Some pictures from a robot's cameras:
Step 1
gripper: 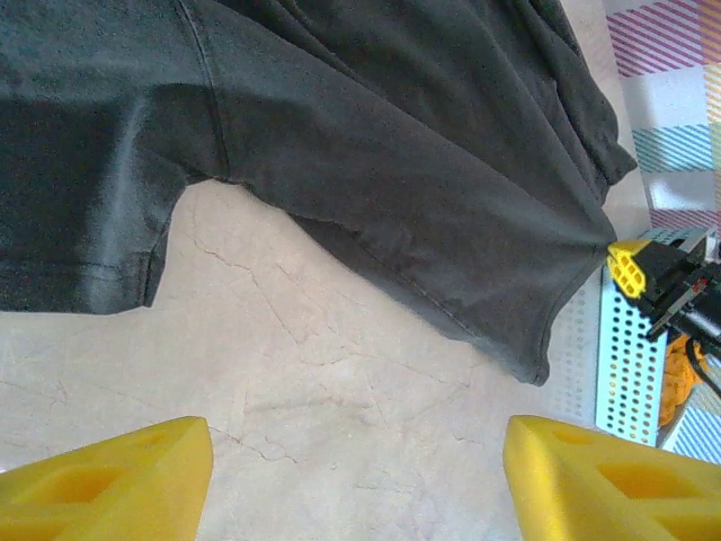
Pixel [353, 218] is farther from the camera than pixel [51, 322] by 3.6 inches.
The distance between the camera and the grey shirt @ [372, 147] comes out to 10.6 inches.
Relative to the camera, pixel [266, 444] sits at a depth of 10.8 inches.
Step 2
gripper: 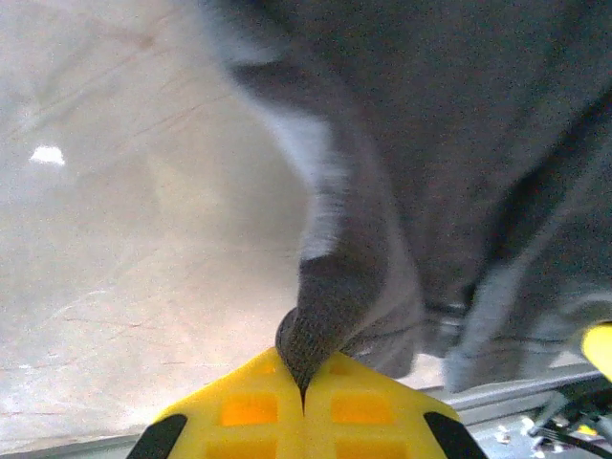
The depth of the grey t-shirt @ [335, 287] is 4.1 inches.
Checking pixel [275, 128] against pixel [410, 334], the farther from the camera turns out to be pixel [410, 334].
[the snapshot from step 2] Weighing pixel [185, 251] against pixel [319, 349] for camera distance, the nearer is pixel [319, 349].
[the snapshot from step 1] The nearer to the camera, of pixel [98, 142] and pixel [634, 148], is pixel [98, 142].
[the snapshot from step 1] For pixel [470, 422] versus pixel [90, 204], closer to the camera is pixel [90, 204].
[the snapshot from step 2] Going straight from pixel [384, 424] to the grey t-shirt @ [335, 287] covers 1.8 inches.
